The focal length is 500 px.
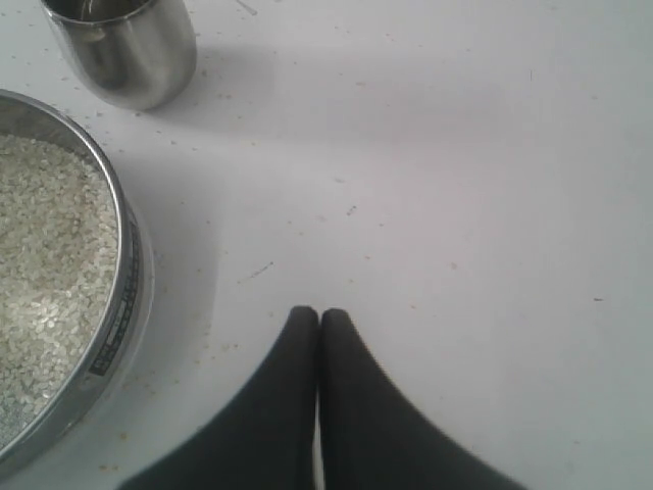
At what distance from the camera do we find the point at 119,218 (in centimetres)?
23.8

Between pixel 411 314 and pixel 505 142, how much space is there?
0.126m

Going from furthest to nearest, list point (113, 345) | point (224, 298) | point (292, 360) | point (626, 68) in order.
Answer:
point (626, 68)
point (224, 298)
point (113, 345)
point (292, 360)

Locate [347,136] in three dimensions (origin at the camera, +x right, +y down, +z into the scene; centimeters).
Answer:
(1.3, -5.5, 31.1)

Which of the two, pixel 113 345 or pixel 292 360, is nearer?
pixel 292 360

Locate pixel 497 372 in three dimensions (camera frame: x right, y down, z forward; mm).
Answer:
(84, 72, 248)

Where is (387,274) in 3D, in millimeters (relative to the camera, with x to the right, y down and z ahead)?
(33, 27, 271)

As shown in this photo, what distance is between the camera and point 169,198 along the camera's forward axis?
293mm

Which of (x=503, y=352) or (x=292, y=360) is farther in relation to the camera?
(x=503, y=352)

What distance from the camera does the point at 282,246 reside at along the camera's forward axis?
0.278m

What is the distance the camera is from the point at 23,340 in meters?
0.255

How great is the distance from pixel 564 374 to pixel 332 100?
0.671 feet

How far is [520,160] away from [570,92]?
0.066 m

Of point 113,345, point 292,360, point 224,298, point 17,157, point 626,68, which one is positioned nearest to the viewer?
point 292,360

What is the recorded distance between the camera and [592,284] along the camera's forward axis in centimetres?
26.7

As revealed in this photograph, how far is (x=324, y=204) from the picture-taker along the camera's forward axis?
0.290 m

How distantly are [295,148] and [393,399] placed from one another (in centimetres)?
24.0

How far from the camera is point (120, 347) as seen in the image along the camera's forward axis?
0.243 metres

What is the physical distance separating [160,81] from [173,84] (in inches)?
0.41

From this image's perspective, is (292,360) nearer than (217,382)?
Yes

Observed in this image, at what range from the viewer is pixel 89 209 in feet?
0.945

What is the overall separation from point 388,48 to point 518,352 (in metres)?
0.212

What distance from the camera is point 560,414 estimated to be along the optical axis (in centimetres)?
23.9
